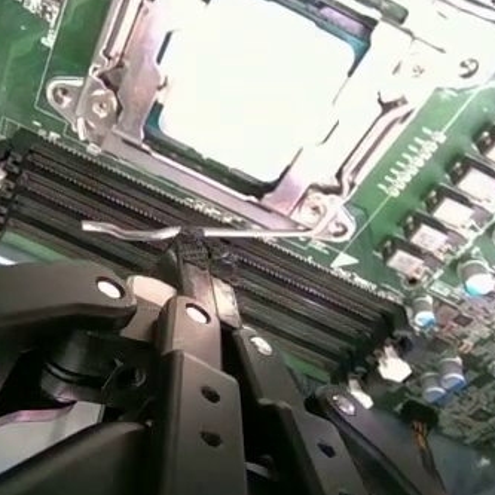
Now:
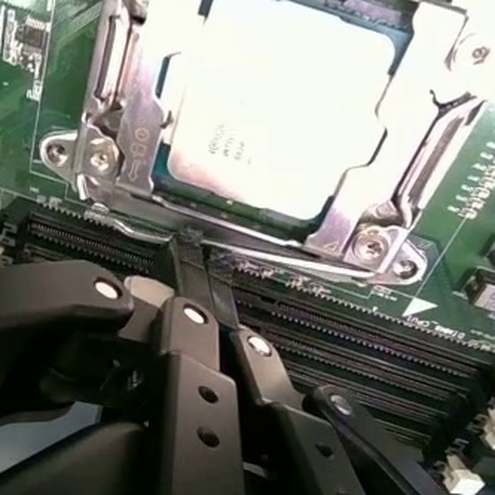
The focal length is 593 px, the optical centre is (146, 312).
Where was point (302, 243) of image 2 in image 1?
[259, 199]
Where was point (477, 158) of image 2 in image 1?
[406, 149]
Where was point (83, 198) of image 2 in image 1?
[82, 138]
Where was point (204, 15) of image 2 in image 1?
[206, 2]
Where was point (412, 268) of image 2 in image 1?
[343, 229]
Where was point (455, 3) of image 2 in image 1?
[406, 25]
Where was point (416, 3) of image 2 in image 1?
[376, 21]
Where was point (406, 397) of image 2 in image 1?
[323, 331]
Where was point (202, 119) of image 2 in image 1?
[192, 88]
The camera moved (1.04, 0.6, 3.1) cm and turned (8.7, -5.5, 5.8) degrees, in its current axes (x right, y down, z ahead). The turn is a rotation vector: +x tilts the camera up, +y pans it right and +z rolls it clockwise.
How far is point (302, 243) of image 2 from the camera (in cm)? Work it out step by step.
In image 1: (259, 199)
Lens distortion: small
With the camera's turn undone = (259, 199) rotated by (-8.7, 5.5, -5.8) degrees = (309, 275)
Parallax in y = 275 - 243 = 32 px
Pixels from centre = 275 - 312 = -37 px
Depth = (focal length * move down - pixels from centre * move ahead) / parallax = (593 * 0.6 - (-37) * 3.1) / 32 = (355.8 - (-114.7)) / 32 = 470.5 / 32 = 14.7 cm
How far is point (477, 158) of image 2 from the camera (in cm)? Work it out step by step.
In image 1: (406, 149)
Lens distortion: too large to triangulate
Depth: about 13.2 cm
